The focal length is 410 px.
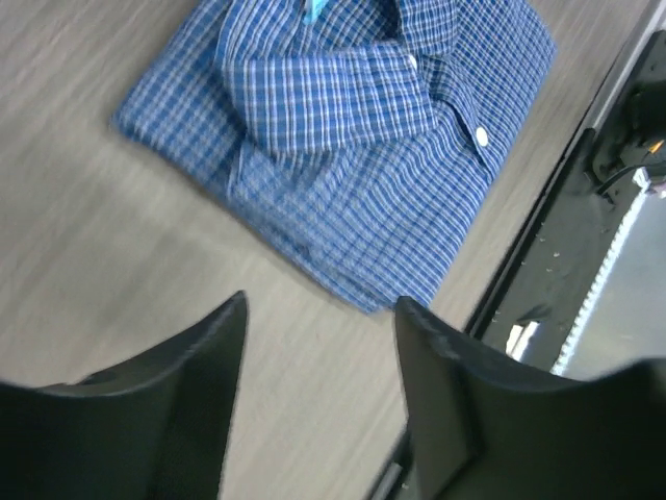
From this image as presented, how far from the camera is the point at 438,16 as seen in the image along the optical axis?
0.804 feet

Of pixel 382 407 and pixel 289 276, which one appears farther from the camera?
pixel 382 407

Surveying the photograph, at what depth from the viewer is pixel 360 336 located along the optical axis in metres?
0.30

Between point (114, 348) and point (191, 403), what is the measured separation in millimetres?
164

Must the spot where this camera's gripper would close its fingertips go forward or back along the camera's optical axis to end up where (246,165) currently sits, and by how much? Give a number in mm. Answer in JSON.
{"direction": "forward", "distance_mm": 54}

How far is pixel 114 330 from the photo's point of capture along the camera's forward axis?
8.65 inches

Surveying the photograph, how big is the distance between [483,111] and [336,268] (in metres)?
0.15

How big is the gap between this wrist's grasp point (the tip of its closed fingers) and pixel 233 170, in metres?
0.09

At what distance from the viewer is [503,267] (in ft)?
1.20

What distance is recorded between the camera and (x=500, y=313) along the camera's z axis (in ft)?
1.21

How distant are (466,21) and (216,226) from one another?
0.706 feet

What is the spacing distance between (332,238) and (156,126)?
0.11 m

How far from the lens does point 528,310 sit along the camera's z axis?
38.4 centimetres

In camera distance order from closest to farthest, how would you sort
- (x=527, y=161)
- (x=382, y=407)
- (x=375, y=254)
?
(x=375, y=254)
(x=382, y=407)
(x=527, y=161)

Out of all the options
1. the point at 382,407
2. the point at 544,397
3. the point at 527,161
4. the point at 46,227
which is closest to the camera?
the point at 544,397

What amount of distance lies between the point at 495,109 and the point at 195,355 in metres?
0.28

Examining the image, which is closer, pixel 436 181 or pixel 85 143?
pixel 85 143

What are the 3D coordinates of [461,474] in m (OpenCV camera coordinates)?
(0.026, 0.044, 0.081)

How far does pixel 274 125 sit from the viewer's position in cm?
19.8

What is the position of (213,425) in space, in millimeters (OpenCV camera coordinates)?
(-30, 43, 101)

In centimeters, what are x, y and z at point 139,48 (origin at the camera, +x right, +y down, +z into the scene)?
(-10.3, -10.8, 21.4)

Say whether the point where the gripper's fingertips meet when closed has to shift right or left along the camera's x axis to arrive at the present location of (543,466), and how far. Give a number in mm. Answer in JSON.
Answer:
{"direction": "right", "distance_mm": 33}

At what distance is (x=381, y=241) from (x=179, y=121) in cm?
12.9

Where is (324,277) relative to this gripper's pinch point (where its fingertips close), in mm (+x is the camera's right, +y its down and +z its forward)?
(-3, -2, 107)

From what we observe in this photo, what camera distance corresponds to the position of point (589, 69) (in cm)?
40.4

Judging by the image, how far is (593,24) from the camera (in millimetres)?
402

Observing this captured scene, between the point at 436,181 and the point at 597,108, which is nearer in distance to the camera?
the point at 436,181
